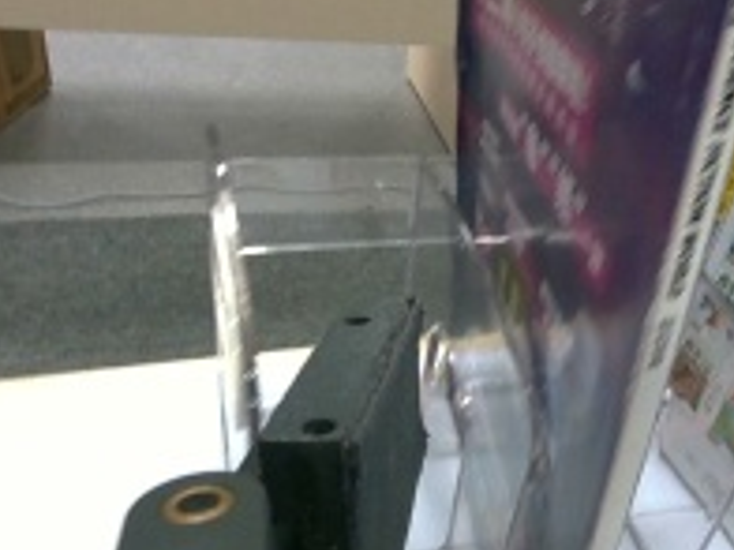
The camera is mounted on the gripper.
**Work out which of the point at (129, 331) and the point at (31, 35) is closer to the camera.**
the point at (129, 331)

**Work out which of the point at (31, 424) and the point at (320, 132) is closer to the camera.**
the point at (31, 424)

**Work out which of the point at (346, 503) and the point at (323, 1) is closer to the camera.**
the point at (346, 503)

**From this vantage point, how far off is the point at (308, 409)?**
about 8 centimeters

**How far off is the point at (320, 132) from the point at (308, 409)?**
about 191 centimeters

